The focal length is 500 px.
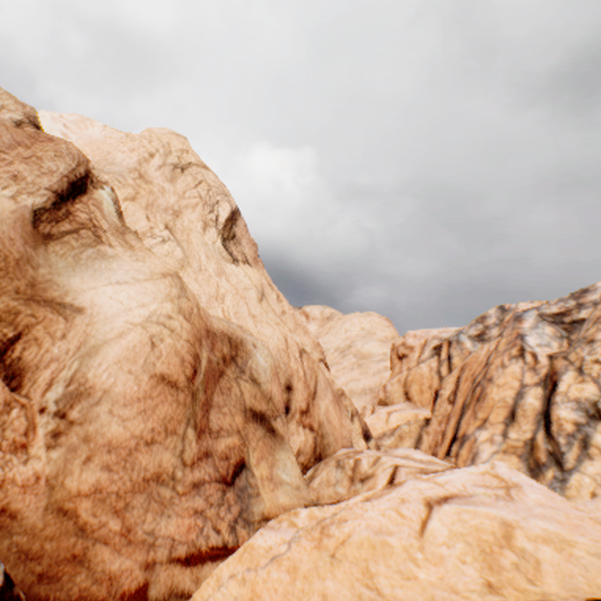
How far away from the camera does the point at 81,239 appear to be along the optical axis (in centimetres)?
1186

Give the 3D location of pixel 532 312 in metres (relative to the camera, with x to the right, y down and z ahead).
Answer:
(12.13, 0.33, 29.00)

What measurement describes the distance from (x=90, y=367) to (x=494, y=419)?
19507mm

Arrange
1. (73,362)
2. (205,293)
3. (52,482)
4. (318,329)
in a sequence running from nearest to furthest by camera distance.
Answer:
(52,482) → (73,362) → (205,293) → (318,329)

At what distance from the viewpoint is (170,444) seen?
11038 millimetres

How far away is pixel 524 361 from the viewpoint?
25607 mm

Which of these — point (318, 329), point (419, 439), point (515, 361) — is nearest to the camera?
point (515, 361)

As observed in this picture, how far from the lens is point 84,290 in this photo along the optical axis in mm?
11340

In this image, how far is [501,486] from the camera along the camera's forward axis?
1206cm

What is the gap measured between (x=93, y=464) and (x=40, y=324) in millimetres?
3090

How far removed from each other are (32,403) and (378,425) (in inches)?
1386

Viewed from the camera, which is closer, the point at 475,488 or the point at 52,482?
the point at 52,482

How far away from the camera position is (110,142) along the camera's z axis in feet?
71.4

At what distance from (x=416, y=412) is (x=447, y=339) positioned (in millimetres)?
6748

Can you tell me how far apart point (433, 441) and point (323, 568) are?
76.3 ft

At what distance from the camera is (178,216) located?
782 inches

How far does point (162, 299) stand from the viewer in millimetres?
11820

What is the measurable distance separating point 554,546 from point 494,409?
50.9 ft

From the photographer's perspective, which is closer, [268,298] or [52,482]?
[52,482]

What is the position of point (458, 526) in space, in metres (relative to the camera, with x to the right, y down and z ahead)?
(2.88, 4.13, 10.80)

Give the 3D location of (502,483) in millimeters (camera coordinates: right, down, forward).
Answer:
(4211, 3769, 12197)

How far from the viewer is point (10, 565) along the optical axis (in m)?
9.58

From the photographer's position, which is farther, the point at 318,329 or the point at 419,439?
the point at 318,329
